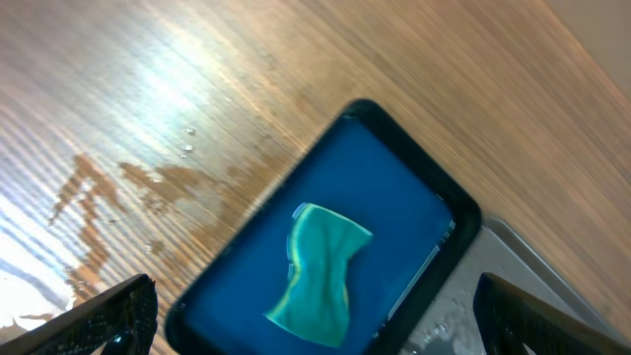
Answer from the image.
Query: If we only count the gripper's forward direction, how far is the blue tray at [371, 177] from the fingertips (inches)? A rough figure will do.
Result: About 9 in
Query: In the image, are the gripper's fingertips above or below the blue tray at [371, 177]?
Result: Below
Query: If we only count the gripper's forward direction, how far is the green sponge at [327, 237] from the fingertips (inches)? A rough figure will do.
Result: About 7 in
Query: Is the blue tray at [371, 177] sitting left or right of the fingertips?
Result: Right
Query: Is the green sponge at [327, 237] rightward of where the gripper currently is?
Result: Yes
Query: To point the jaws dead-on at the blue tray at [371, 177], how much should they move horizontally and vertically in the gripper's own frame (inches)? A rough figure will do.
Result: 2 in right and 3 in down
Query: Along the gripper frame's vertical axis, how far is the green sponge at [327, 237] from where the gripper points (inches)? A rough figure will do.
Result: 4 in down
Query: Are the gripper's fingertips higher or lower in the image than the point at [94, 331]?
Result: Higher
